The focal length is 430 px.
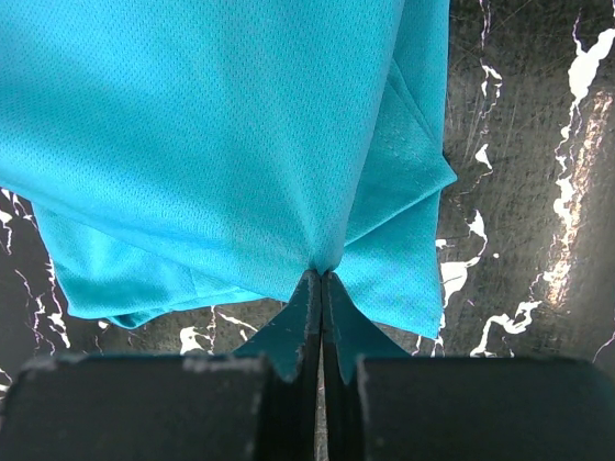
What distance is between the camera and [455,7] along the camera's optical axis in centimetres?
16.7

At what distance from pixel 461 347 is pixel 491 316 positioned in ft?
0.082

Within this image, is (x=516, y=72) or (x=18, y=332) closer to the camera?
(x=516, y=72)

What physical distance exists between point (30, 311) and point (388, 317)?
225 millimetres

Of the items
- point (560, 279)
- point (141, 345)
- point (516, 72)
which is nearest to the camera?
point (516, 72)

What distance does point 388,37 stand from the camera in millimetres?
140

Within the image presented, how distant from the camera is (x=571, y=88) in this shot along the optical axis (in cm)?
17.1

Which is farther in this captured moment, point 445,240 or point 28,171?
point 445,240

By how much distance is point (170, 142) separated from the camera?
0.531ft

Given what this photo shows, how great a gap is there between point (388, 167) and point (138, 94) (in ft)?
0.334

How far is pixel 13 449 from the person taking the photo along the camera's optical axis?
0.102ft

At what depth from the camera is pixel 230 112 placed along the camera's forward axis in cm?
15.6

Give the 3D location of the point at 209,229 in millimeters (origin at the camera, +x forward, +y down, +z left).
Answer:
(163, 0, 37)

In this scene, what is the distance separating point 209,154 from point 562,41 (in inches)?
5.76

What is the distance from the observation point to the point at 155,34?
0.153 m

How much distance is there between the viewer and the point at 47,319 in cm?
27.6

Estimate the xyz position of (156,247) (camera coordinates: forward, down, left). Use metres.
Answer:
(0.175, 0.007, 0.060)

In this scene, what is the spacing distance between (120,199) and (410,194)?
0.384ft

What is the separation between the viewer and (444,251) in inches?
8.29

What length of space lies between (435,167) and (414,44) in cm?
5.1

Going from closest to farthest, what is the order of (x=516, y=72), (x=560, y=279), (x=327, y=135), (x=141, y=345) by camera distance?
(x=327, y=135) → (x=516, y=72) → (x=560, y=279) → (x=141, y=345)

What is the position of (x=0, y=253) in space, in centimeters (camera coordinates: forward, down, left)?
(25.9, 1.3, 18.1)

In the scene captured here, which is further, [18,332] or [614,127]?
[18,332]
